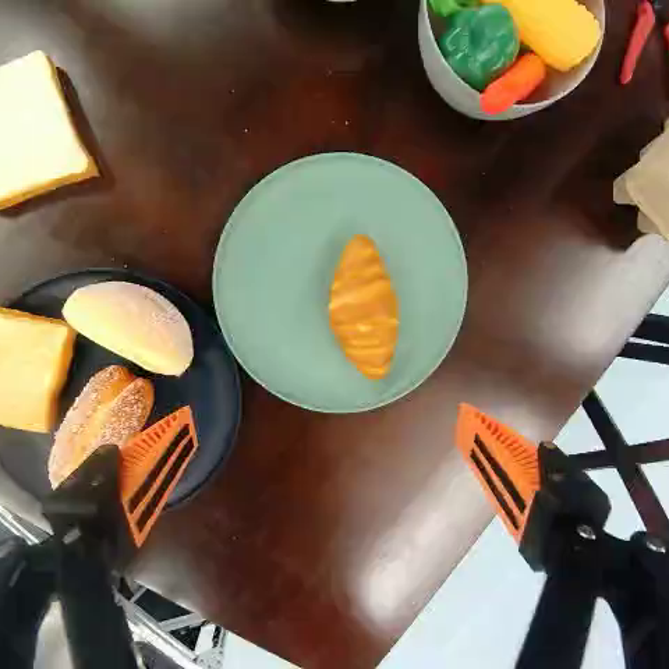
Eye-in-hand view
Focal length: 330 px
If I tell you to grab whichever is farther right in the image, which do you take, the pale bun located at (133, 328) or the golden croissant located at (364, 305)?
The golden croissant
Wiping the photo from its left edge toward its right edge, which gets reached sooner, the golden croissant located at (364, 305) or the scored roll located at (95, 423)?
The scored roll
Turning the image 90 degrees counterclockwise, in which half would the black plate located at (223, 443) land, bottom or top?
Bottom
